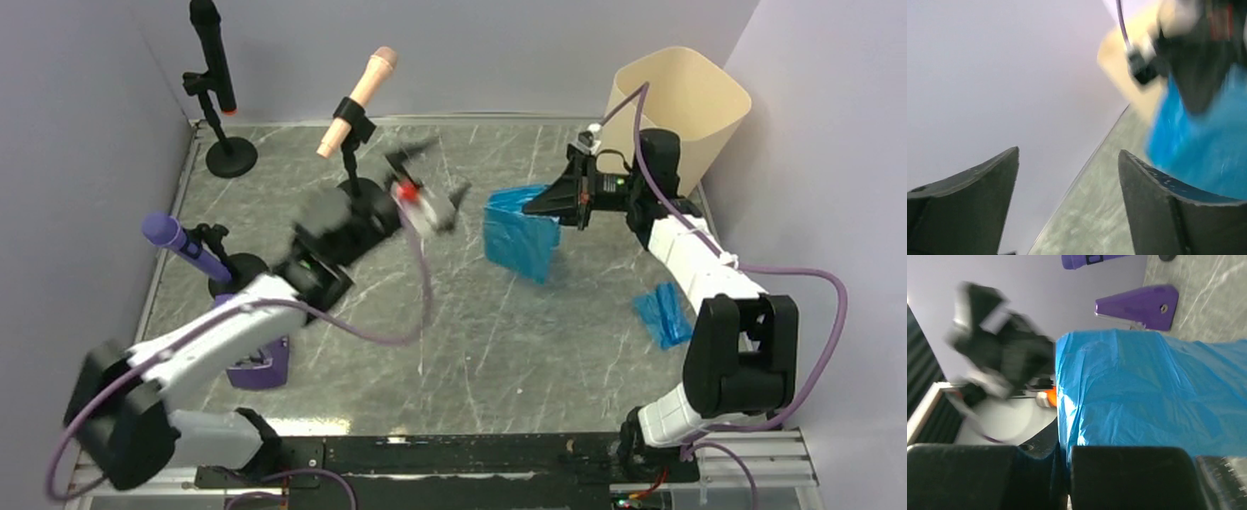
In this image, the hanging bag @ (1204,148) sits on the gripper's right.
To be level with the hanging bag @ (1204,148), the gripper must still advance 0.8 inches.
